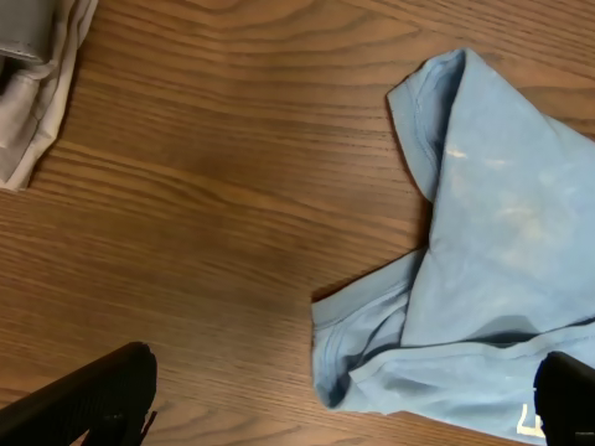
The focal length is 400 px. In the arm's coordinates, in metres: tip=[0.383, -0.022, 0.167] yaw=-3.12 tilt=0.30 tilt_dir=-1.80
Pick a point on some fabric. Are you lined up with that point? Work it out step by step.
Fabric: pixel (572, 264)
Where the gripper would land: (327, 230)
Error right in the image ≈ 0.160 m
Error up in the image ≈ -0.019 m
Image right, in the arm's axes = (cos(yaw), sin(yaw)) = (cos(-3.12), sin(-3.12)) = (-1.000, -0.022)
Image up, in the arm's axes = (-sin(yaw), cos(yaw)) = (0.022, -1.000)
Move = error right × image right + error up × image up = 0.160 × (-1.000, -0.022) + (-0.019) × (0.022, -1.000) = (-0.160, 0.015) m
New position = tip + move = (0.383, -0.022) + (-0.160, 0.015) = (0.223, -0.007) m
Length of the move = √((-0.160)² + 0.015²) = 0.161 m
Lined up (within 0.02 m)? 0.161 ≥ 0.02, so no
